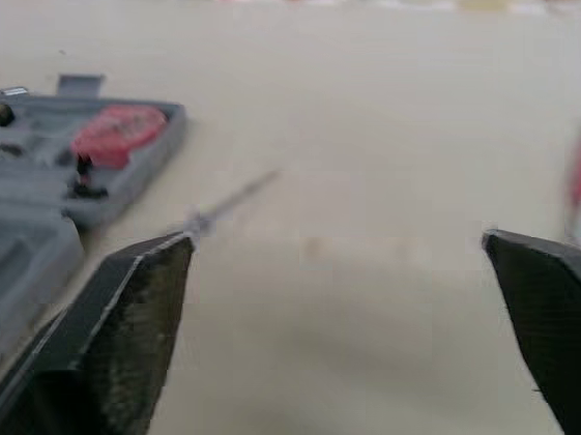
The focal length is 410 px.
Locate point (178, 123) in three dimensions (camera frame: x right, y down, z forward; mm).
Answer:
(-85, -71, 310)

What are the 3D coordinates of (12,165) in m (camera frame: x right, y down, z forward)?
(-0.195, -0.037, 0.289)

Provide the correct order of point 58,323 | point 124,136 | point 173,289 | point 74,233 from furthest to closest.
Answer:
point 124,136 > point 74,233 > point 173,289 > point 58,323

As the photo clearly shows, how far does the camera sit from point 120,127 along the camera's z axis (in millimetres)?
293

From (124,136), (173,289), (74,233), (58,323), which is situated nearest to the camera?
(58,323)

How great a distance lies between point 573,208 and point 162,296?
230mm

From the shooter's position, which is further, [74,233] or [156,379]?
[74,233]

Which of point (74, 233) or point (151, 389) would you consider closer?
point (151, 389)

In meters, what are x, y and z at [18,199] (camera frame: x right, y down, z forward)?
(-0.169, -0.011, 0.255)

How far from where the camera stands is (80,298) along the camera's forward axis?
0.213 feet

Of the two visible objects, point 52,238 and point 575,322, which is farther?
point 52,238

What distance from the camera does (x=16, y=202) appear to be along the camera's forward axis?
0.829 ft

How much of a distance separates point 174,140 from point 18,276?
0.14 metres

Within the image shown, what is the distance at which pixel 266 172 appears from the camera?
289 mm

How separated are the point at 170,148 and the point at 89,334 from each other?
0.837ft

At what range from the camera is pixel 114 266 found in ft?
0.23

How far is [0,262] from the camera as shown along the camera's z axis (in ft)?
0.71

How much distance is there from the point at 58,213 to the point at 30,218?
1.7cm

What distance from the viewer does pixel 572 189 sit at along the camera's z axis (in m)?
0.23

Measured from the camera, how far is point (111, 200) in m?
0.24

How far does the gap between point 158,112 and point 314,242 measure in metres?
0.17

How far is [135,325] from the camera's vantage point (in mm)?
69

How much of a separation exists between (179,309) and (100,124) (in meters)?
0.25
